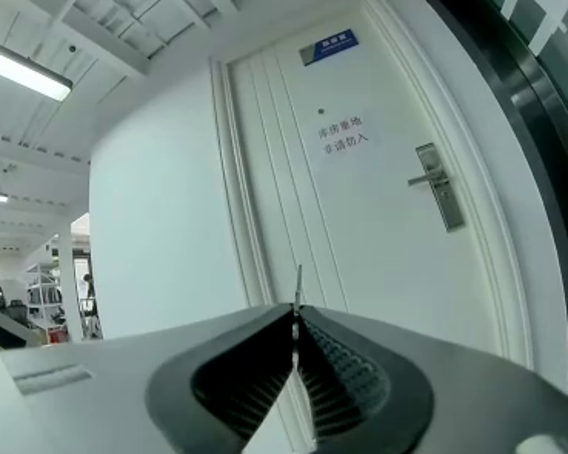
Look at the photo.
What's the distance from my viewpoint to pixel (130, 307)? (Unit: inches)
54.7in
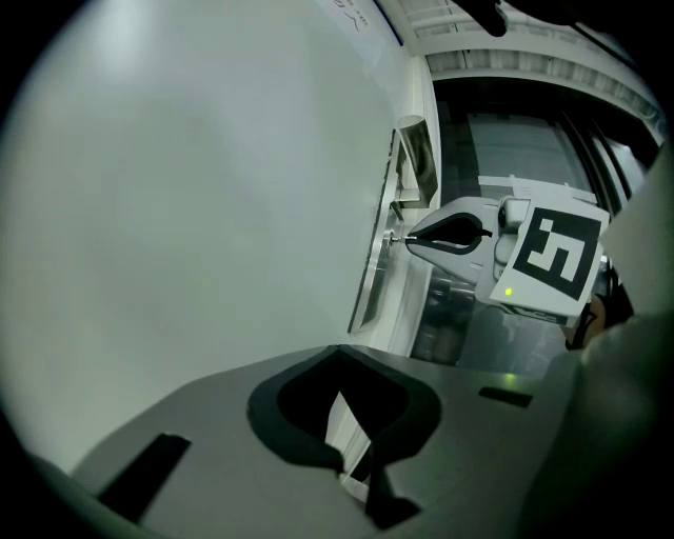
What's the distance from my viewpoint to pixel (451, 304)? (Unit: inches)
19.7in
